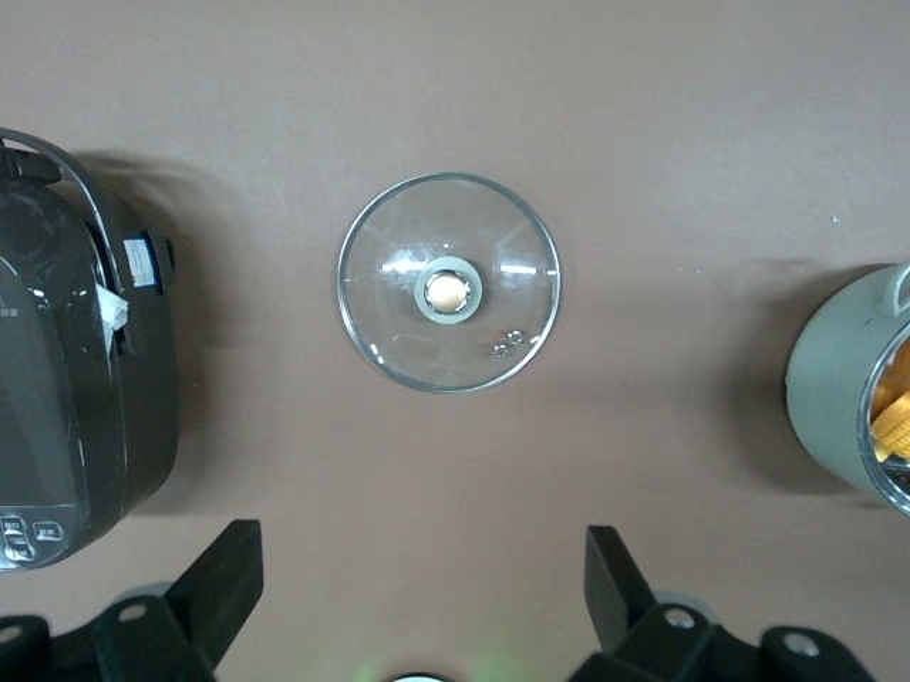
**Question:** Is the lid at column 450, row 263's width under 20 cm? Answer yes or no.
**Answer:** no

**Question:** Give the depth of the lid at column 450, row 263 relative to the camera. In centimetres, please. Tell me briefly.
**Answer:** Close to 56.1 cm.

